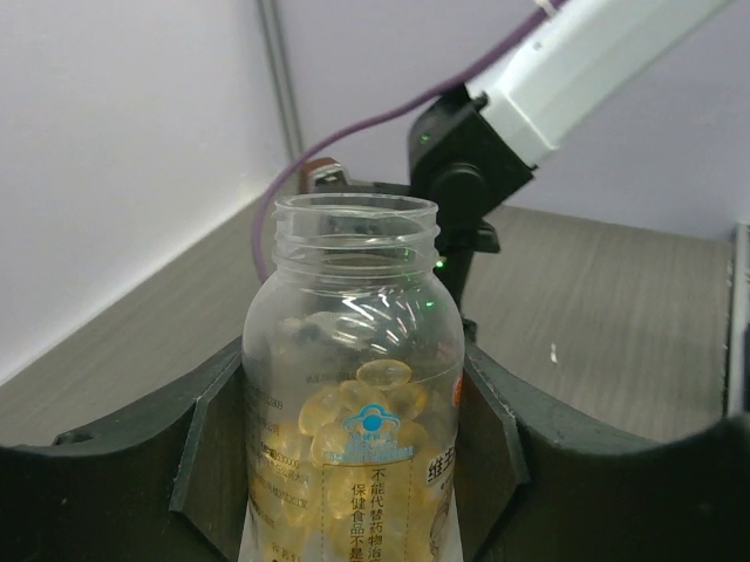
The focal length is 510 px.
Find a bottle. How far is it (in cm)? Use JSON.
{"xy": [354, 328], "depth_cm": 9.6}
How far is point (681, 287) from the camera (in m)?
0.592
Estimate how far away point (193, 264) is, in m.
0.752
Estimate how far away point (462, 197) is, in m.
0.298
